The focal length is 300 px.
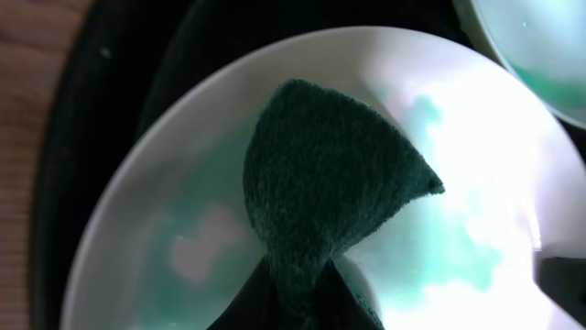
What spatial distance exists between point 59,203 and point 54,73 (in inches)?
1.61

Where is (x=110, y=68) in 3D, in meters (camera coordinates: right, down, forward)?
(-0.059, -0.031, 0.094)

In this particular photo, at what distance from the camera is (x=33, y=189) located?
9.2 centimetres

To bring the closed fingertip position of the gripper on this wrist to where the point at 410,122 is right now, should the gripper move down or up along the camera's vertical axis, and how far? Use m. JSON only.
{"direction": "up", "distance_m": 0.051}

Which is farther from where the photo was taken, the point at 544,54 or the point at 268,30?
the point at 544,54

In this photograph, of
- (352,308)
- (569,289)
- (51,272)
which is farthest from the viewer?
(569,289)

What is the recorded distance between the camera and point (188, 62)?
9.9 cm

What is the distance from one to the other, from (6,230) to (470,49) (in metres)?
0.17

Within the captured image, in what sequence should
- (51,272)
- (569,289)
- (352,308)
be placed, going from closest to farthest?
(352,308)
(51,272)
(569,289)

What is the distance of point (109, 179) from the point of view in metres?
0.10

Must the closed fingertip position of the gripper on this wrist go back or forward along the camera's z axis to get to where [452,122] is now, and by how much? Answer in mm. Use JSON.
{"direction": "forward", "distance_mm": 23}

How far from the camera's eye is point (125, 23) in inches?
3.74

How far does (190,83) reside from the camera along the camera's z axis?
3.90 inches

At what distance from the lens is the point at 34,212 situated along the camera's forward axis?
9.2cm

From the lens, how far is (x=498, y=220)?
0.12 meters

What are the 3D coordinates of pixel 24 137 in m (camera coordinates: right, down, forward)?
(-0.084, -0.009, 0.091)

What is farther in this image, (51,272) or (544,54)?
(544,54)

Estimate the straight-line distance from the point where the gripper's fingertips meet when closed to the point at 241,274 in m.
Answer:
0.02

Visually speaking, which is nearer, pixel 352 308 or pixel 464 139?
pixel 352 308

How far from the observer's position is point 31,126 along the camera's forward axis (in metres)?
0.09

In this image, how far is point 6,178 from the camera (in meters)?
0.09

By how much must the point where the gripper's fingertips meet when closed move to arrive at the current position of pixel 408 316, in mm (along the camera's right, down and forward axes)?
(45, 25, 20)

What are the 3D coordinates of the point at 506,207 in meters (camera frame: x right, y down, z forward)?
(0.089, 0.018, 0.123)

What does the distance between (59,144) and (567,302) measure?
193 millimetres

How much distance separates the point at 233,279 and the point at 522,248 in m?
0.12

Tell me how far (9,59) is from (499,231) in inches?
7.32

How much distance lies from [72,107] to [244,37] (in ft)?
0.19
